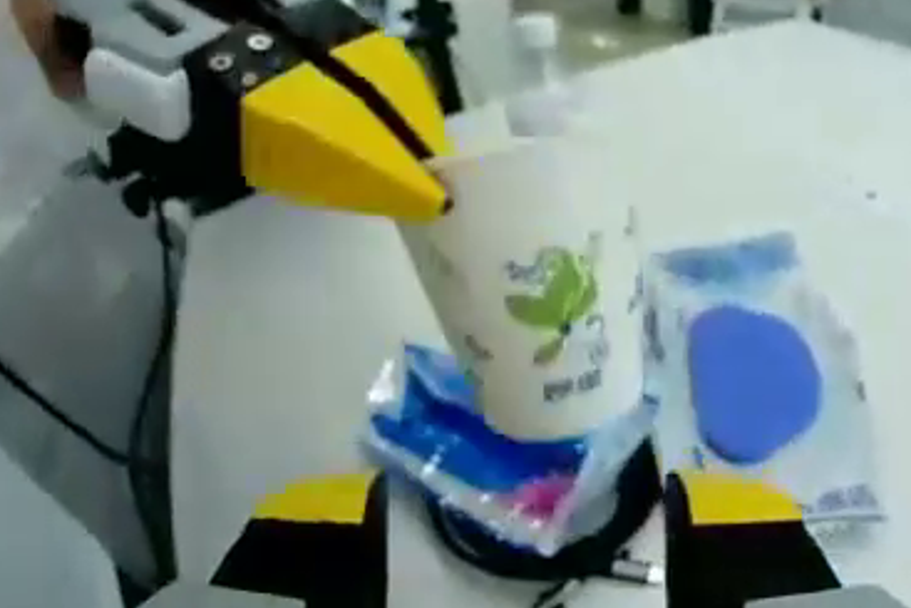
The true width of the paper cup is 5.7 centimetres.
The distance separating the blue packet at column 490, row 460 and the paper cup at column 542, row 311 is roughly 13.8 centimetres.
When the blue packet and the paper cup are compared by distance to the camera, the closer is the paper cup.
